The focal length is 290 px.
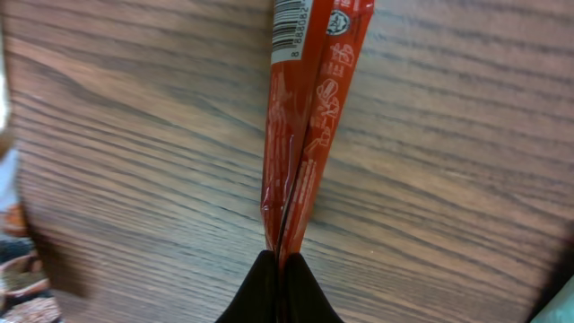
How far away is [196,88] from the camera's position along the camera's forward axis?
117mm

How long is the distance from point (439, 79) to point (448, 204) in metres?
0.055

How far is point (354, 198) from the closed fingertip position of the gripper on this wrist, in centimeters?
5.1

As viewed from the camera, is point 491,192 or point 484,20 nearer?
point 484,20

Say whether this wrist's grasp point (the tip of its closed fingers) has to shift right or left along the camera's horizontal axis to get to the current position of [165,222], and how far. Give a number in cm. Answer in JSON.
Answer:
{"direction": "left", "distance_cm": 5.7}

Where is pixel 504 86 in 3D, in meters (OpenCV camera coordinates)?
(0.086, -0.029, 0.112)

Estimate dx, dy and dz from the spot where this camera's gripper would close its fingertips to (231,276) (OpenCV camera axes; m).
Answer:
(-0.027, 0.024, 0.053)

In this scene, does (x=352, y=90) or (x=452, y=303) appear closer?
(x=352, y=90)

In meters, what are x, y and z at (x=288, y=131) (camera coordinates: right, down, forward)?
(0.001, -0.010, 0.101)

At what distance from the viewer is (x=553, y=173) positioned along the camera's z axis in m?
0.123

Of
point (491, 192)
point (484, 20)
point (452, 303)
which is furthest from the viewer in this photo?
point (452, 303)

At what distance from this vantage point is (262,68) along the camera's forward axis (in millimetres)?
114

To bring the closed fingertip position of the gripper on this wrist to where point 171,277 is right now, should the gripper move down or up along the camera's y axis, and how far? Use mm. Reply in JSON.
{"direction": "down", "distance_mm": 26}

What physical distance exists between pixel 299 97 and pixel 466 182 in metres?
0.085

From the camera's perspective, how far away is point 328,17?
0.096 meters

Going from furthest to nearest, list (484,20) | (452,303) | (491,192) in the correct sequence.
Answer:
1. (452,303)
2. (491,192)
3. (484,20)

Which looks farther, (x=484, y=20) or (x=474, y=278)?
(x=474, y=278)

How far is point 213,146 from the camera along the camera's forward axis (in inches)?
4.92

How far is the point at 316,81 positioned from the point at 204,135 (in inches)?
2.12

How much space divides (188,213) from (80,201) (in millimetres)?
52

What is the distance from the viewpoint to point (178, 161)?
12.8 centimetres

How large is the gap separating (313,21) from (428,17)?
0.044m

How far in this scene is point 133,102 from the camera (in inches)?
4.73

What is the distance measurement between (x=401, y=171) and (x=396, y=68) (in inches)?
1.70

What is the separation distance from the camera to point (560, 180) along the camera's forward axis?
124mm

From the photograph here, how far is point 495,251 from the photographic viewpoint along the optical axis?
0.447ft

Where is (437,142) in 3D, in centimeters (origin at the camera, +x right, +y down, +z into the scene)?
(6.3, -0.8, 12.0)
